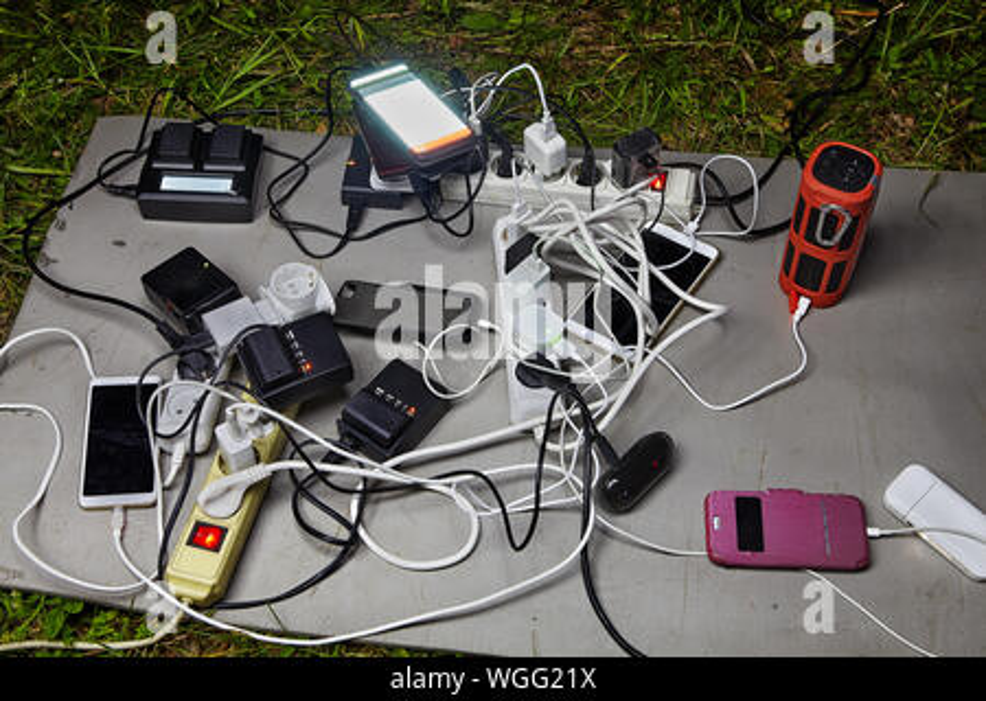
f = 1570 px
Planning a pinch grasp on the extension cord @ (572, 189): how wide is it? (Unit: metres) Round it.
0.04
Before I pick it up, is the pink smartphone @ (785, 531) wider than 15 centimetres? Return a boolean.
false
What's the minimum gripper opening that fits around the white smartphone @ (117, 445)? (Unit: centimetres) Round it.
6
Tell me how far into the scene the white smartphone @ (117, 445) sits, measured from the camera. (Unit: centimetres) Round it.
146
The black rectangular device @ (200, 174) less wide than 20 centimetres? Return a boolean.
true
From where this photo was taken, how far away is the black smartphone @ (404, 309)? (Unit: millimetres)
1526
